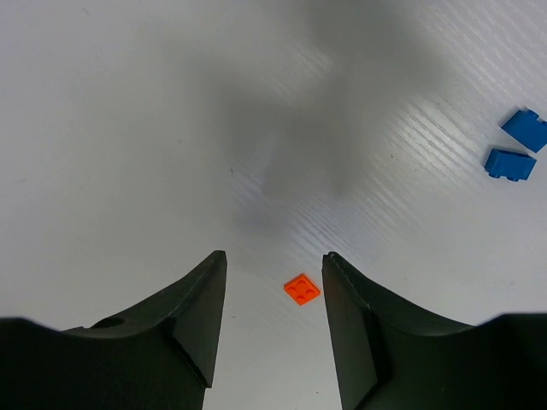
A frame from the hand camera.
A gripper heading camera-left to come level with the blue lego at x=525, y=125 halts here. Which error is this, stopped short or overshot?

Overshot

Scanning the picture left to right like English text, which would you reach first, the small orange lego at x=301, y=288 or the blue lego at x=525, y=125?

The small orange lego

